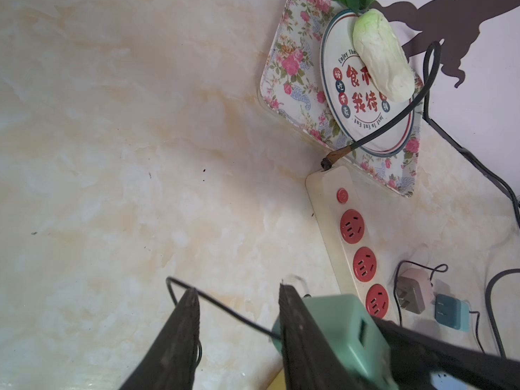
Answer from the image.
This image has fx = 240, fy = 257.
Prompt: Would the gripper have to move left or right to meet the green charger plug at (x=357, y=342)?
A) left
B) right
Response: B

